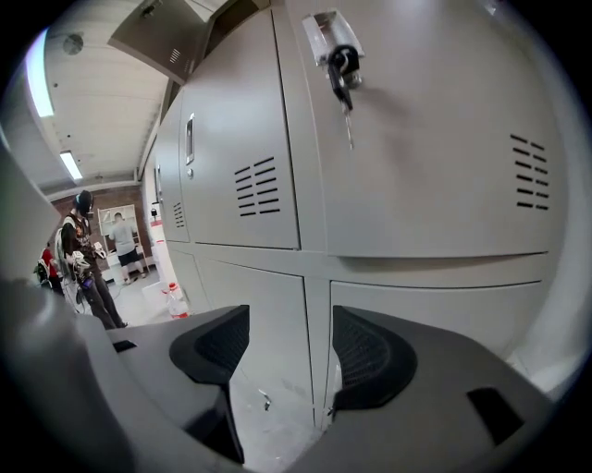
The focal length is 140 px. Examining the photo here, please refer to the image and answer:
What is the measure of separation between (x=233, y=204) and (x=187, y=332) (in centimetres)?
16.7

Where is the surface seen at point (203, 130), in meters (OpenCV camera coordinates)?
(-0.157, -0.187, 0.184)

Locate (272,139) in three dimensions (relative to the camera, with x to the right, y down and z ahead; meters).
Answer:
(-0.023, -0.105, 0.130)

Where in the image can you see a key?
[342,69]

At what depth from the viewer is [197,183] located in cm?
22.1

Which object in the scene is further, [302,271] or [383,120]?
[302,271]

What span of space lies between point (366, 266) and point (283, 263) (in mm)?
91

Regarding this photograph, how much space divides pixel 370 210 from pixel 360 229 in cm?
1.7

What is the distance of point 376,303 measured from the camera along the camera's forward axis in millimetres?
118

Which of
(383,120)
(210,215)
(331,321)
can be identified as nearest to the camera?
(383,120)

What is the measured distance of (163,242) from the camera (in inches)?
45.86

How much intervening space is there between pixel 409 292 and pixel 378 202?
0.086m

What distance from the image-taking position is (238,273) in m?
0.215

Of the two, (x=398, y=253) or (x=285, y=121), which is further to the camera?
(x=285, y=121)

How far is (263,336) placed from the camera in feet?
0.767

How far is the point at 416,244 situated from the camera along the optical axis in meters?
0.084

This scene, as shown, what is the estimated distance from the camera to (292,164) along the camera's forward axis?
0.418 feet

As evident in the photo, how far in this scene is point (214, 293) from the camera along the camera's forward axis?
0.289 meters
